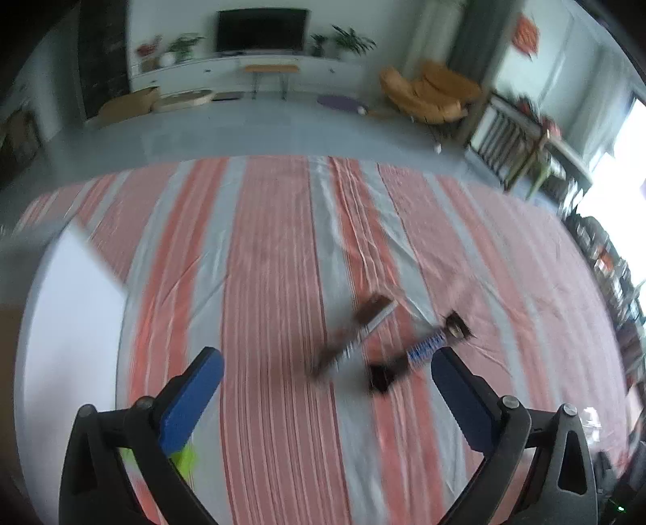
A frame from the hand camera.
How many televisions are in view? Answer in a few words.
Just one.
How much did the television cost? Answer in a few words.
Can't tell from the photo.
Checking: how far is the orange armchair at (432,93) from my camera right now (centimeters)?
about 141.8 centimetres
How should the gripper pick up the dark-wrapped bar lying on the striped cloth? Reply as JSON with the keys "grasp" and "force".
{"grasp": "close the jaws across the bar's narrow width, near its middle", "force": "gentle, so the bar isn't crushed"}
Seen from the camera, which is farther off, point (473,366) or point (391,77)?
point (391,77)
